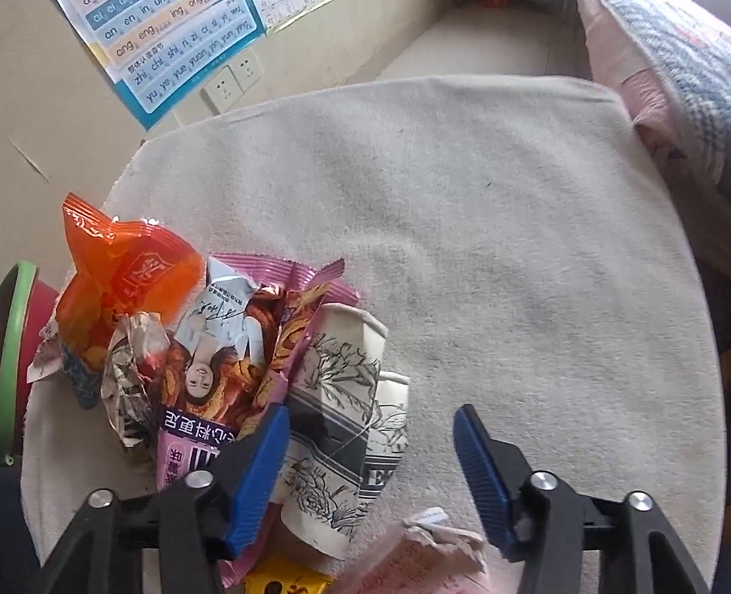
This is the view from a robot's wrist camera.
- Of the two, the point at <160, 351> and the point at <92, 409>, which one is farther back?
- The point at <92, 409>
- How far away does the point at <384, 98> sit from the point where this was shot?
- 274 mm
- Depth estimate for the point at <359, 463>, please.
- 108 mm
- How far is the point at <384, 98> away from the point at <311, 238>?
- 159 mm
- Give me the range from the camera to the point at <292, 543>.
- 131 mm
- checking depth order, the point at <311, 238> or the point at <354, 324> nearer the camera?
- The point at <354, 324>
